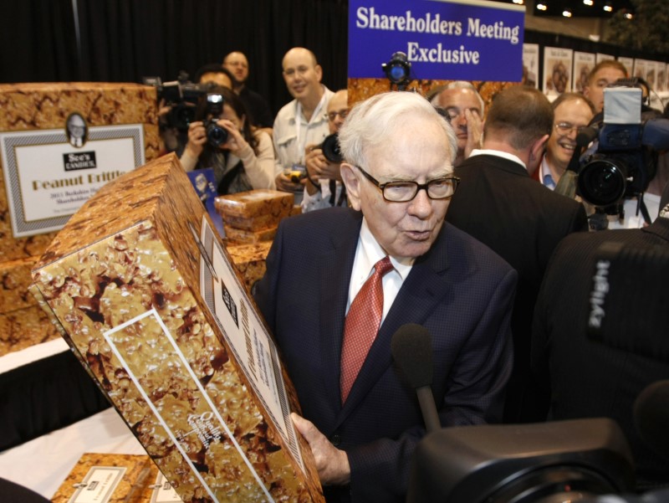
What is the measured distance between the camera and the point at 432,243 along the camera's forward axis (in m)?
1.25

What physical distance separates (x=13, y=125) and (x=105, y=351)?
46.4 inches

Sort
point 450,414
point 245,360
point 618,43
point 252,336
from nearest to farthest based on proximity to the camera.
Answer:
1. point 245,360
2. point 252,336
3. point 450,414
4. point 618,43

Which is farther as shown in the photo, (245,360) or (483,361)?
(483,361)

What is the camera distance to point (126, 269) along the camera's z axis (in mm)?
640

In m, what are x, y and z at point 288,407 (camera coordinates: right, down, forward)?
(-0.08, 0.28, 1.06)

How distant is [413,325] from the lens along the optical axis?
0.86m

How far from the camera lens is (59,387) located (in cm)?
171

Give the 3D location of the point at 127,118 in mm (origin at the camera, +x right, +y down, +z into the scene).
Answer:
(-644, -413, 1835)

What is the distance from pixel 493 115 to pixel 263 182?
1.11 meters

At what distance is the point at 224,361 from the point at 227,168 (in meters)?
2.11

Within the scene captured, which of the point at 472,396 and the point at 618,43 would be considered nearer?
the point at 472,396

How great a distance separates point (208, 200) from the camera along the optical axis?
7.12ft

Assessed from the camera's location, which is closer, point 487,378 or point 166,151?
point 487,378

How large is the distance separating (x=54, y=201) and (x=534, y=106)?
1603 millimetres

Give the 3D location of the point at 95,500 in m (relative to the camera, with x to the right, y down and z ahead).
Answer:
(-0.51, 0.53, 1.26)

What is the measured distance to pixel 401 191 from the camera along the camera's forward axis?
1191 millimetres

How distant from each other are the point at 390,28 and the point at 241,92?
2.71 m

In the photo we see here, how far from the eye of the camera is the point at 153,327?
0.66 metres

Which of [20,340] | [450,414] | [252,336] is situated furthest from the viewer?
[20,340]

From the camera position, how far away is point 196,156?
2.56m

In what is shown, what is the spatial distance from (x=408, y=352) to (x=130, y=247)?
396 mm

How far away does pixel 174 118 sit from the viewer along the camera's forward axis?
2590mm
